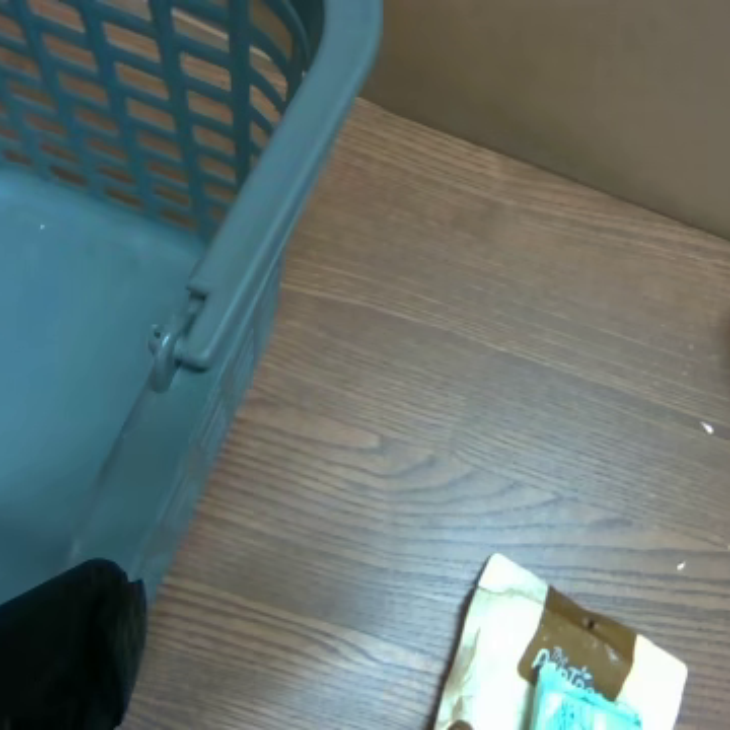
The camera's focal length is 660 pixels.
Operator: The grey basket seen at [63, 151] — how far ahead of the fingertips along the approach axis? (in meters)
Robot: about 0.333 m
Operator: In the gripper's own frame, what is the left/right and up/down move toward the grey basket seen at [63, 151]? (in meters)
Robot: left 0.230 m, up 0.017 m
